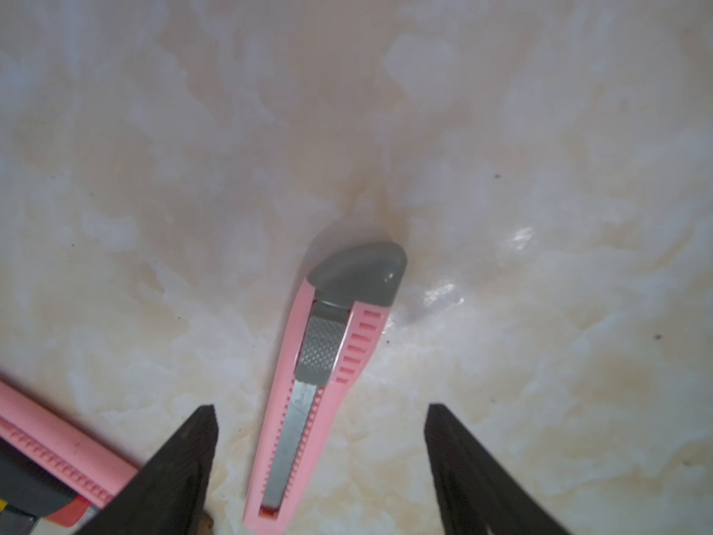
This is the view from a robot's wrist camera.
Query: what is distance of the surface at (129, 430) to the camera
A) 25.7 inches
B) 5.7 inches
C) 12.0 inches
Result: B)
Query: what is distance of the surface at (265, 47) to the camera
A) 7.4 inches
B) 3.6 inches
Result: B)
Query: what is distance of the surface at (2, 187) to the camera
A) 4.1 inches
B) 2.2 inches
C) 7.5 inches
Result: A)
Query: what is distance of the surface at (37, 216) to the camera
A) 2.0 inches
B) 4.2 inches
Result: B)
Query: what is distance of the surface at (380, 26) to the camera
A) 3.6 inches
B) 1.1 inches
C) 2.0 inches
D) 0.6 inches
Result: A)
